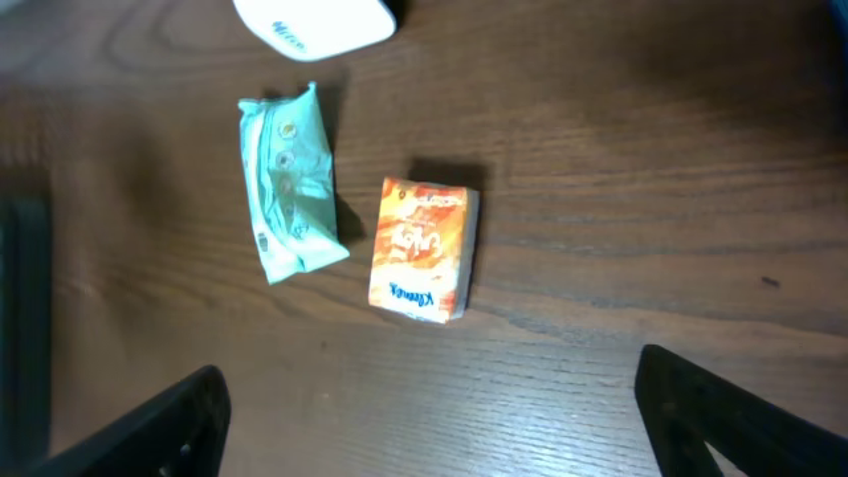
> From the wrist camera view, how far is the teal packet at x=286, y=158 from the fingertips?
8.3 inches
